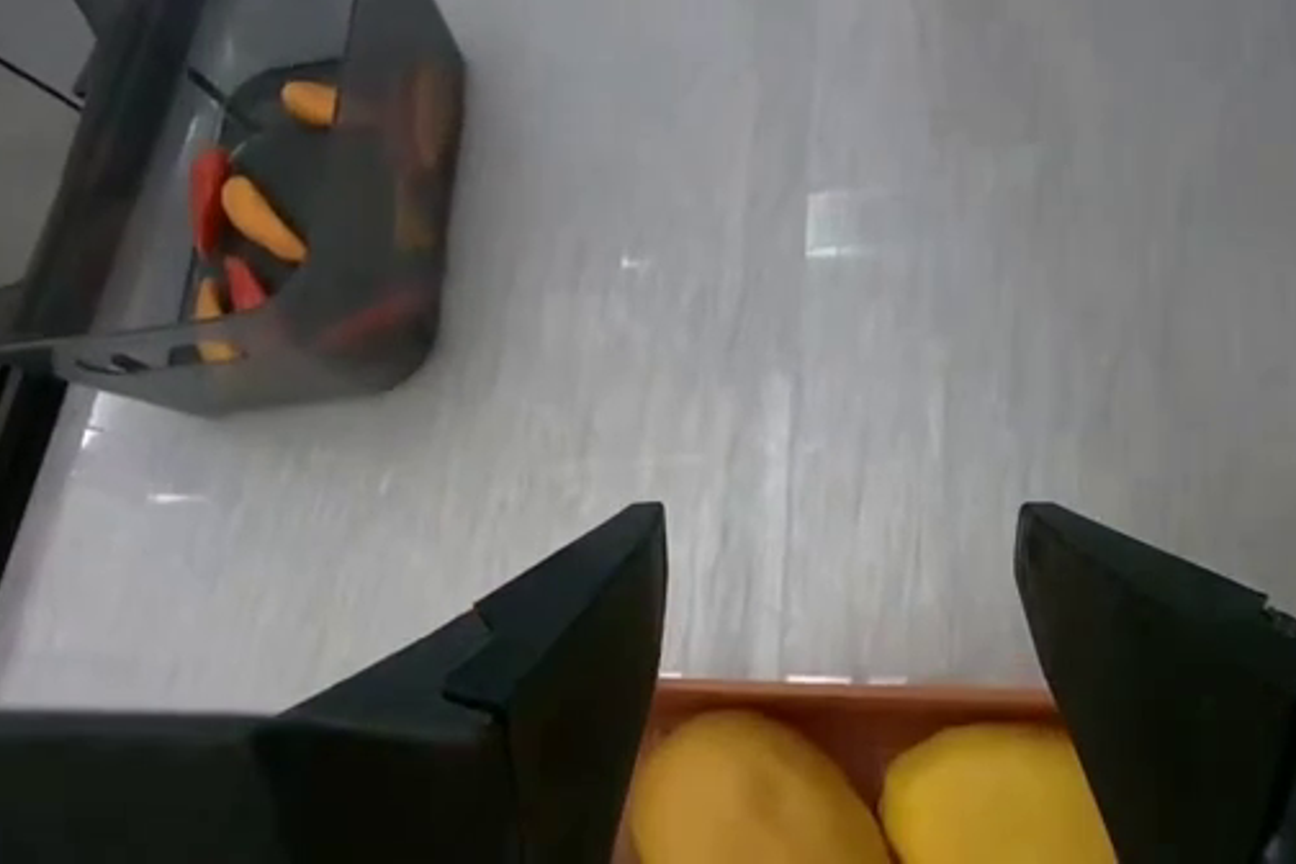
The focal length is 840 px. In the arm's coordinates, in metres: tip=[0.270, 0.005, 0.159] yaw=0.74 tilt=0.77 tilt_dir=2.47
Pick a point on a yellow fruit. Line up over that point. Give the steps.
Yellow fruit: pixel (744, 798)
Going straight down, the gripper lands at: (886, 680)
Gap right in the picture ≈ -0.035 m
Gap up in the picture ≈ -0.032 m
Picture right, in the arm's axes = (cos(yaw), sin(yaw)) = (cos(0.74), sin(0.74)) = (0.738, 0.674)
Picture up, in the arm's axes = (-sin(yaw), cos(yaw)) = (-0.674, 0.738)
Move = gap right × picture right + gap up × picture up = -0.035 × (0.738, 0.674) + (-0.032) × (-0.674, 0.738) = (-0.004, -0.047) m
Target = tip + move = (0.270, 0.005) + (-0.004, -0.047) = (0.266, -0.042) m
Distance to move = √((-0.004)² + (-0.047)²) = 0.047 m
Lined up already (within 0.02 m)? 0.047 ≥ 0.02, so no
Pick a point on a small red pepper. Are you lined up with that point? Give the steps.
Small red pepper: pixel (212, 165)
Going straight down, the gripper lands at: (886, 680)
Gap right in the picture ≈ -0.282 m
Gap up in the picture ≈ 0.219 m
Picture right, in the arm's axes = (cos(yaw), sin(yaw)) = (cos(0.74), sin(0.74)) = (0.738, 0.674)
Picture up, in the arm's axes = (-sin(yaw), cos(yaw)) = (-0.674, 0.738)
Move = gap right × picture right + gap up × picture up = -0.282 × (0.738, 0.674) + 0.219 × (-0.674, 0.738) = (-0.356, -0.028) m
Target = tip + move = (0.270, 0.005) + (-0.356, -0.028) = (-0.086, -0.023) m
Distance to move = √((-0.356)² + (-0.028)²) = 0.357 m
Lined up (within 0.02 m)? 0.357 ≥ 0.02, so no
